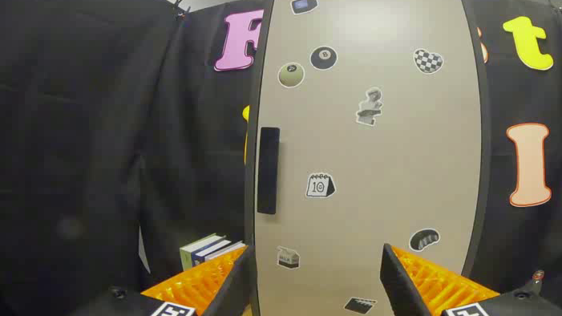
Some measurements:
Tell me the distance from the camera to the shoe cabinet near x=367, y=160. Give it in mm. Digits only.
363
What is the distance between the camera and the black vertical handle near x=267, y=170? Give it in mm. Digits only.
386
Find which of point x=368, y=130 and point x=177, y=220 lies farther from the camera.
point x=177, y=220
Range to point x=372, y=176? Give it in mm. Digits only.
361
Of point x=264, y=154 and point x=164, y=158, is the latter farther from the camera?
yes
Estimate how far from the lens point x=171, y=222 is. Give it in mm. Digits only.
981
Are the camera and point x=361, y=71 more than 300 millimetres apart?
yes
